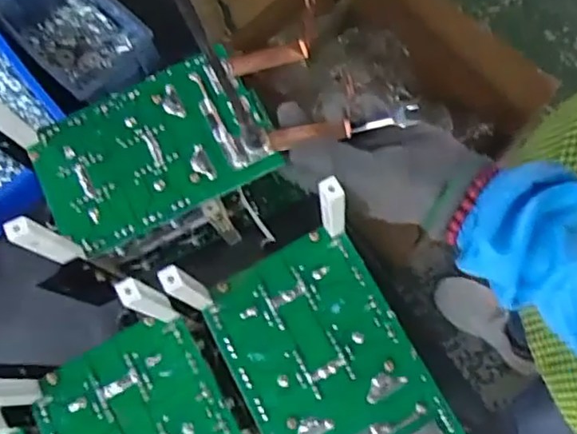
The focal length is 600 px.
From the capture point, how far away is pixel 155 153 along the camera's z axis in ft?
1.466

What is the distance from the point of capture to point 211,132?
0.449 meters

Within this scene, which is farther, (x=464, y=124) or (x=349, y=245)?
(x=464, y=124)

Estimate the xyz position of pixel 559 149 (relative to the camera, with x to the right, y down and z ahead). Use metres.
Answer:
(0.274, -0.068, 0.596)

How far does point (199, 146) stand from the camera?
0.444 metres

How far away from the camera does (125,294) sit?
336 millimetres

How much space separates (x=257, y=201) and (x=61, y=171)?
0.160m

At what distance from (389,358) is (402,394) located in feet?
0.077

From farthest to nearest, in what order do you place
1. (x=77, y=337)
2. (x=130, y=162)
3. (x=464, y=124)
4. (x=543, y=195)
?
1. (x=464, y=124)
2. (x=77, y=337)
3. (x=130, y=162)
4. (x=543, y=195)

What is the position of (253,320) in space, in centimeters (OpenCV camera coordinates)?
(-2.3, 6.9, 41.0)

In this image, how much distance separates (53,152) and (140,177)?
72mm

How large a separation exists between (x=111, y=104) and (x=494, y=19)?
1195mm

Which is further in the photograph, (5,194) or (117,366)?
(5,194)

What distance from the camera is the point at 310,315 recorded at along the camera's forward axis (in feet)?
1.337

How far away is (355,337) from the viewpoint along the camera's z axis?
400 millimetres

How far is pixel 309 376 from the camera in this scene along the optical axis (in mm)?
397

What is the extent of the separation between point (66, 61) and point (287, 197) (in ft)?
0.923

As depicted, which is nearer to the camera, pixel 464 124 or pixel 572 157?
pixel 572 157

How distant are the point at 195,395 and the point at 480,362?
0.939 meters

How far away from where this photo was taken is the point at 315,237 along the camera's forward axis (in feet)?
1.378

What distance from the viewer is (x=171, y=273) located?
1.104ft

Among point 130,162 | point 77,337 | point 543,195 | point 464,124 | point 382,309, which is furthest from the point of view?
point 464,124

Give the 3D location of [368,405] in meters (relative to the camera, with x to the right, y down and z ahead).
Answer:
(0.051, 0.121, 0.388)
